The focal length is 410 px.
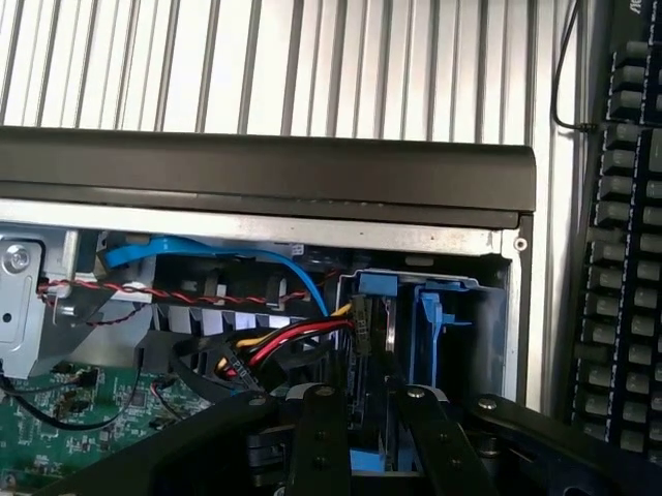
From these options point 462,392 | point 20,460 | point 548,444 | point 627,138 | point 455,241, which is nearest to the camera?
point 548,444

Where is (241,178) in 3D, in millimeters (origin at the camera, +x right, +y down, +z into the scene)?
(-37, -31, 171)

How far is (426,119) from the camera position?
348 mm

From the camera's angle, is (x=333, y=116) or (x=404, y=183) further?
(x=333, y=116)

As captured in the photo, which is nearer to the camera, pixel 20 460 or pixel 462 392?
pixel 462 392

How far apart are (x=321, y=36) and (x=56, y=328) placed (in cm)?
31.6

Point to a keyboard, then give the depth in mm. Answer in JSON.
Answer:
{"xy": [621, 259], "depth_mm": 279}

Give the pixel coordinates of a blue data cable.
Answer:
[208,249]

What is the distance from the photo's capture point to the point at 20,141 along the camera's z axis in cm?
18.7

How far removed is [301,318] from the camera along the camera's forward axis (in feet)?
0.763

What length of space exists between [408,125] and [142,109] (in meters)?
0.245

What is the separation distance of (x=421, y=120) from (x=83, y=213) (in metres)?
0.270

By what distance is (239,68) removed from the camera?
370 mm

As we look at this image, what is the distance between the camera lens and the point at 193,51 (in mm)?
377

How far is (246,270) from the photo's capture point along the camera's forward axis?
0.776ft

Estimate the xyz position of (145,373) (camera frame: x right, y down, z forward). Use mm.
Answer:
(-150, 98, 327)

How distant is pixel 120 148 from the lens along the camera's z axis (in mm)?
180

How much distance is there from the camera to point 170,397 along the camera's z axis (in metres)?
0.322

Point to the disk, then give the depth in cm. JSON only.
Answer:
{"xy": [392, 335], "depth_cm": 18.2}

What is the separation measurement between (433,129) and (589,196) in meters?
0.132
